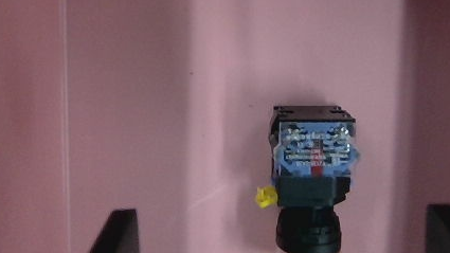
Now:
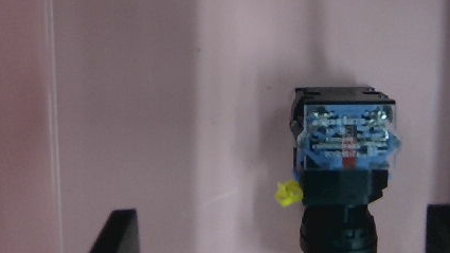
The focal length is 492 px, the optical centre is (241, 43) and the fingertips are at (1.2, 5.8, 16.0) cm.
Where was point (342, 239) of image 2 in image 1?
[310, 236]
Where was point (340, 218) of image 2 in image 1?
[309, 218]
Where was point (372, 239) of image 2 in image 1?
[336, 236]
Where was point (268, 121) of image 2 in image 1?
[250, 135]
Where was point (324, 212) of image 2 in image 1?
[295, 212]
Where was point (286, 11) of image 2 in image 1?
[266, 40]
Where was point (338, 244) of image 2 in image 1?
[306, 239]
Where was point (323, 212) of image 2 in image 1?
[295, 212]
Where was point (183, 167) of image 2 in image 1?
[176, 173]
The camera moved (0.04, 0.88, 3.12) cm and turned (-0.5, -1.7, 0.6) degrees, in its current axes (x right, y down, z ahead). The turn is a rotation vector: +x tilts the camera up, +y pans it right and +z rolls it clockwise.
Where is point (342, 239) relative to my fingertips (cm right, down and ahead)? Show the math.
Match in image 1: (310, 236)
Lens distortion: small, but the shift is too small to rely on once the turn is undone
Estimated depth ≈ 16.5 cm
Right of the camera = (x - centre x) × depth / focal length = (342 - 241) × 16.5 / 492 = 3.4 cm
Down from the camera = (y - centre y) × depth / focal length = (239 - 43) × 16.5 / 492 = 6.6 cm
From the fingertips = (right, down, depth) - fingertips = (3.4, 6.6, 16.5) - (1.2, 5.8, 16.0) = (2.2, 0.8, 0.5) cm
Between the fingers? maybe
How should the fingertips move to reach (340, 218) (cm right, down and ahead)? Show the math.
Match in image 1: (309, 218)
Lens distortion: small
Without the rotation = (309, 218) rotated by (0.5, 1.7, -0.6) degrees = (326, 213)
Disparity in x = 326 - 340 = -14 px
Pixels from centre = 326 - 241 = 85 px
Depth = (focal length × move right - pixels from centre × move ahead) / disparity = (492 × 0.04 - 85 × 3.12) / (-14) = (19.68 - 265.2) / (-14) = -245.52 / (-14) = 17.5 cm
Right of the camera = (x - centre x) × depth / focal length = (340 - 241) × 17.5 / 492 = 3.5 cm
Down from the camera = (y - centre y) × depth / focal length = (218 - 43) × 17.5 / 492 = 6.2 cm
From the fingertips = (right, down, depth) - fingertips = (3.5, 6.2, 17.5) - (1.2, 5.8, 16.0) = (2.3, 0.4, 1.5) cm
Between the fingers? maybe
